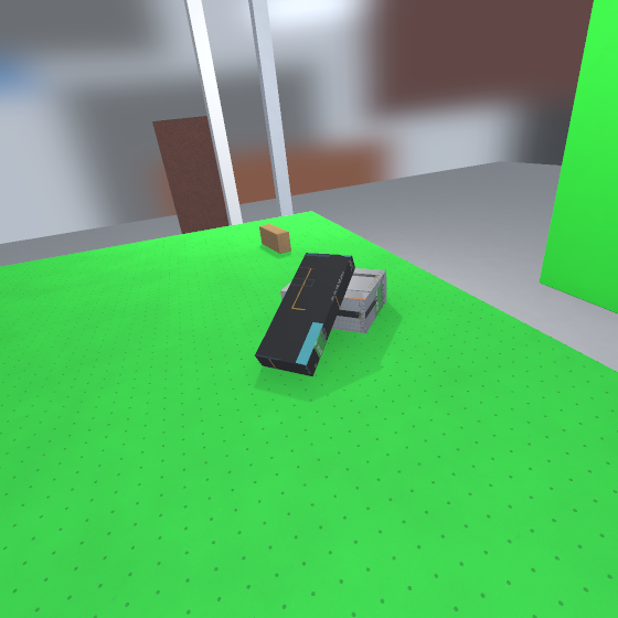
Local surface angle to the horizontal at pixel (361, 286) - 0 deg
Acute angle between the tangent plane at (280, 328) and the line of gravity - 65 deg
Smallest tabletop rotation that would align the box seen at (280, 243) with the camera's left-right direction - 61 deg
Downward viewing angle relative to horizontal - 27 deg
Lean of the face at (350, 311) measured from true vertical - 0 deg
